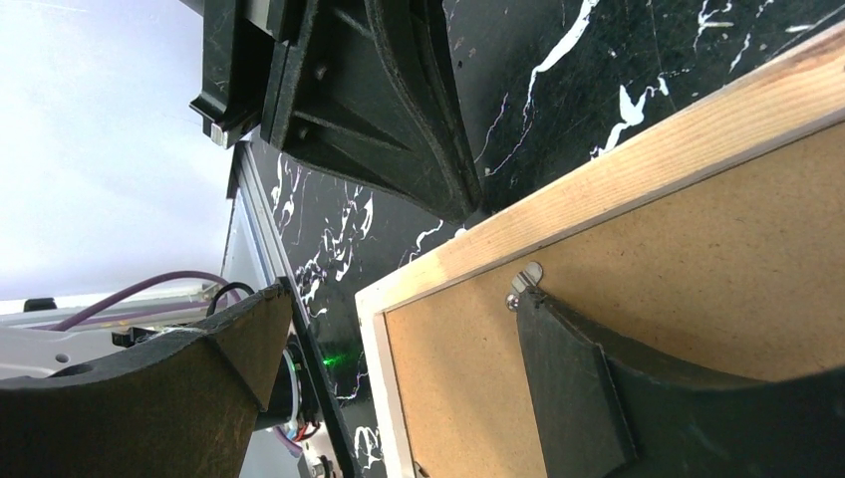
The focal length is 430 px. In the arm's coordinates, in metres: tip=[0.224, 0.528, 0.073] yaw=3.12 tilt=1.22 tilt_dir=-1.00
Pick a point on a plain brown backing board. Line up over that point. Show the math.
Plain brown backing board: at (708, 273)
Spot straight below the gripper: (481, 288)
Error right in the picture ~ 0.080 m
Error up in the picture ~ 0.009 m
Picture right, in the arm's axes = (cos(yaw), sin(yaw)) = (cos(3.12), sin(3.12)) = (-1.000, 0.022)
Picture up, in the arm's axes = (-sin(yaw), cos(yaw)) = (-0.022, -1.000)
Move = error right * picture right + error up * picture up = 0.080 * (-1.000, 0.022) + 0.009 * (-0.022, -1.000) = (-0.080, -0.007) m
Target = tip + move = (0.224, 0.528) + (-0.080, -0.007) = (0.144, 0.521) m
Length of the move = sqrt((-0.080)**2 + (-0.007)**2) = 0.080 m
Lined up before moving (within 0.02 m)? 0.080 >= 0.02, so no
